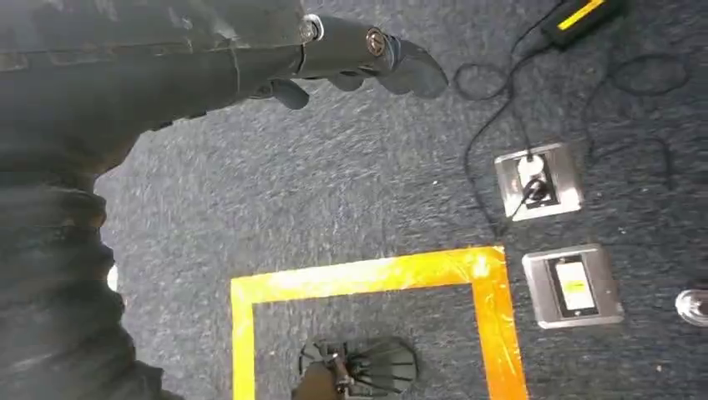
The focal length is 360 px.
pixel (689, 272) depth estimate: 49.5 cm
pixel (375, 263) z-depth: 67.8 cm
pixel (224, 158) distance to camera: 88.6 cm
